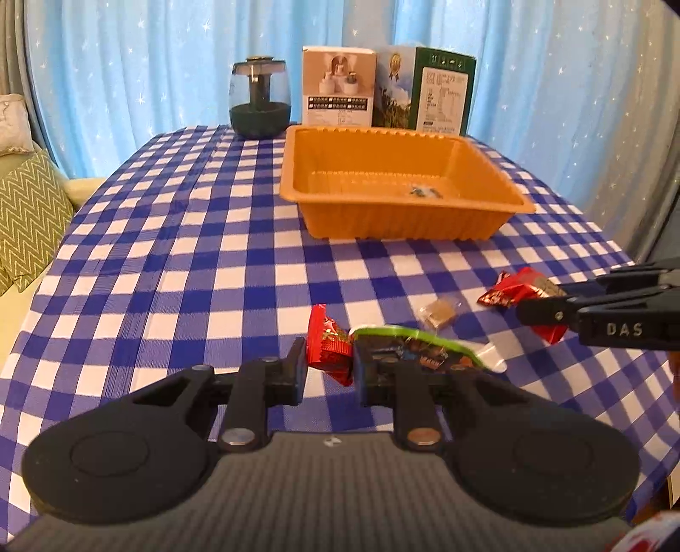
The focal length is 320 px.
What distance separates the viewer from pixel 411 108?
47.9cm

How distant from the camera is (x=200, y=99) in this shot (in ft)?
2.669

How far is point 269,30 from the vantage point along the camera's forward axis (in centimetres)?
65.9

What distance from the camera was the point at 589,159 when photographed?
78.6 cm

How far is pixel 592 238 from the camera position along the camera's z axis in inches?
14.80

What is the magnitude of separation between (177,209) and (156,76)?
0.741 metres

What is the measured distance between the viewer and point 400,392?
80 millimetres

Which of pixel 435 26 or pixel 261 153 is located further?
pixel 435 26

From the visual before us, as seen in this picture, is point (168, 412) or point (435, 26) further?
point (435, 26)

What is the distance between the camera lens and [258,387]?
0.267 ft

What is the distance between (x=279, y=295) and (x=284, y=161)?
14.8 centimetres

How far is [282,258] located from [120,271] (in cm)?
17.6

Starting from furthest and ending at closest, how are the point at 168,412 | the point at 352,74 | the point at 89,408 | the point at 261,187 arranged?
the point at 352,74 > the point at 261,187 > the point at 89,408 > the point at 168,412

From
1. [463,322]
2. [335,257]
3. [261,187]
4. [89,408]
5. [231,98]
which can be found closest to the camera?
[89,408]

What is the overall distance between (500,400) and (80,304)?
0.336 meters

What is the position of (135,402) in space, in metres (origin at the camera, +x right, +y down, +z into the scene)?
(-0.052, 0.036, 0.067)

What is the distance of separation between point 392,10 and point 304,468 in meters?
0.867

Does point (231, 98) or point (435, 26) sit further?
point (435, 26)

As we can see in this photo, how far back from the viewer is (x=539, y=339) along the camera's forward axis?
0.777ft

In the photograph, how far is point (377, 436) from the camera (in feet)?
0.198

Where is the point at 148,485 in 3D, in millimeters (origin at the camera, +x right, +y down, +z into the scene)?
(-33, 39, 40)

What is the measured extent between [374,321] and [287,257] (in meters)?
0.109

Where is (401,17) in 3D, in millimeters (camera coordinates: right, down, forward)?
(192, -693, 656)
